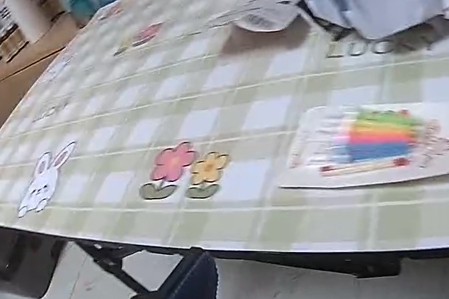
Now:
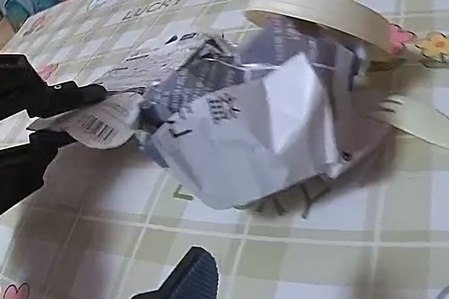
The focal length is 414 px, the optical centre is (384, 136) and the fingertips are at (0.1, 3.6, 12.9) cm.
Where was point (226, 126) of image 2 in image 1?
out of view
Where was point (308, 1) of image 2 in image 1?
out of view
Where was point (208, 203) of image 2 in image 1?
[366, 44]
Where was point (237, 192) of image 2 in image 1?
[394, 24]
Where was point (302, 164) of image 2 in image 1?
[432, 6]
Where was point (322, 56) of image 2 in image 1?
out of view
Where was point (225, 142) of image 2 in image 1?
out of view
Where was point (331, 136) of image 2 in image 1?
out of view
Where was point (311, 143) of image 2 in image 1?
out of view
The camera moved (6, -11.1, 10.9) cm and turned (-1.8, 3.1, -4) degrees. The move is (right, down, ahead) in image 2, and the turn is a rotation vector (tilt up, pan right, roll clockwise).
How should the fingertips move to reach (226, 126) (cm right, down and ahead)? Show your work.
Match in image 1: out of view, so can't triangulate
Estimated depth ≈ 16.0 cm
Right of the camera ≈ -6.4 cm
Down from the camera ≈ -0.4 cm
From the fingertips = (right, down, depth) - fingertips = (-6.4, -0.4, 16.0) - (0.1, 3.6, 12.9) = (-6.5, -4.0, 3.1) cm
If I closed now, would that point be between the fingertips? no
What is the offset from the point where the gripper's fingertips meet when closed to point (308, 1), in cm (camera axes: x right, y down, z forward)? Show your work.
Match in image 1: out of view, so can't triangulate
Estimated depth ≈ 19.1 cm
Right of the camera ≈ -3.7 cm
Down from the camera ≈ -6.6 cm
From the fingertips = (right, down, depth) - fingertips = (-3.7, -6.6, 19.1) - (0.1, 3.6, 12.9) = (-3.8, -10.2, 6.2) cm
If I closed now, would that point be between the fingertips? no
